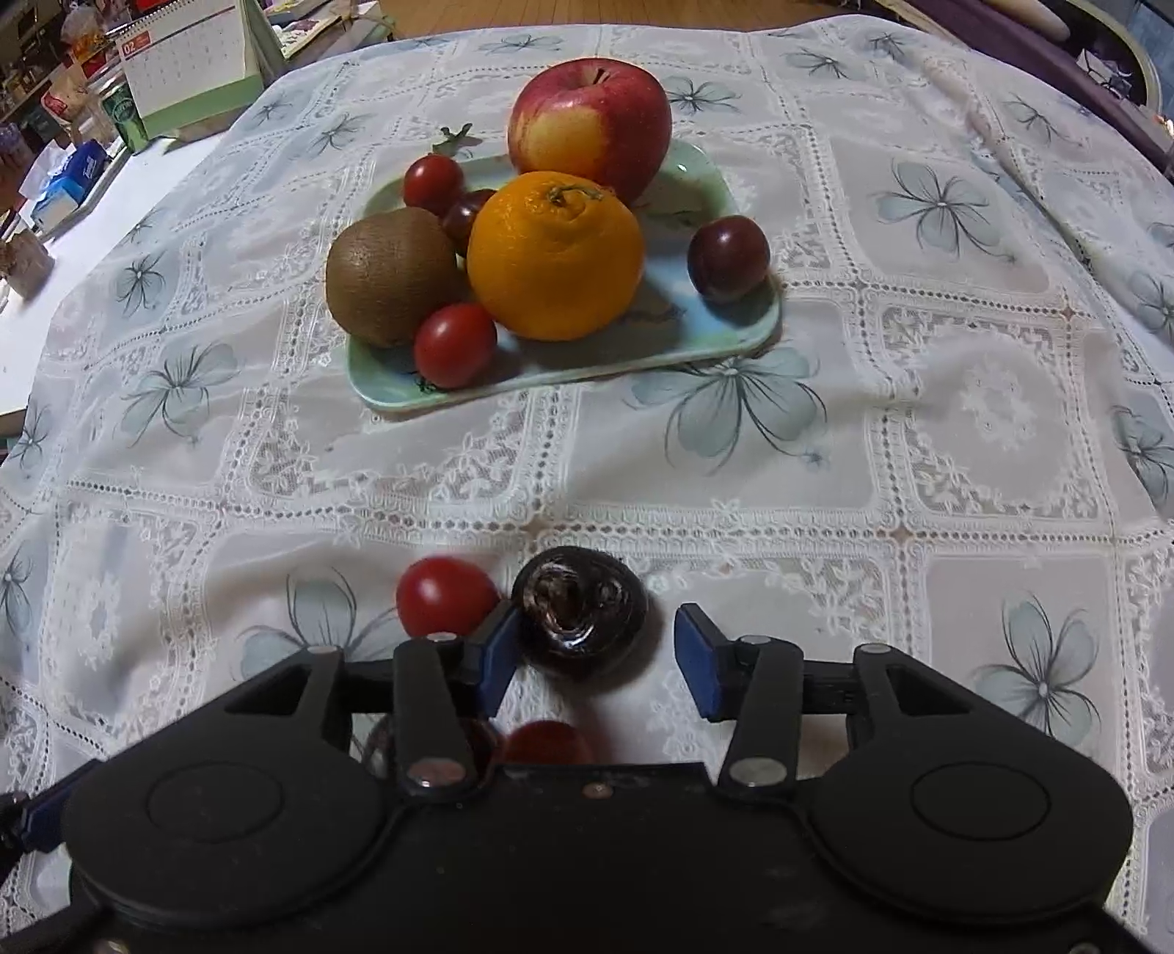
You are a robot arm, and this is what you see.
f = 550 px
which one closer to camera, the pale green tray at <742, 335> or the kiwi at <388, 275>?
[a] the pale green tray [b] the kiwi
b
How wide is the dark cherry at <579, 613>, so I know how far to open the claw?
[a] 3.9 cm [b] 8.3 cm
a
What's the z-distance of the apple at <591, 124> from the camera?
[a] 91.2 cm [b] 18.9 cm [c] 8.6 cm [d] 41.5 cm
b
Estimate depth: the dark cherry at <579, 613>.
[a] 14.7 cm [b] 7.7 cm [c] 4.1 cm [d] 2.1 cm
a
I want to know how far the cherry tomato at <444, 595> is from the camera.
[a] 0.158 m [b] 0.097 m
a
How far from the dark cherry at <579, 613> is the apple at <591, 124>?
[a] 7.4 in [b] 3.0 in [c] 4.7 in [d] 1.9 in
a
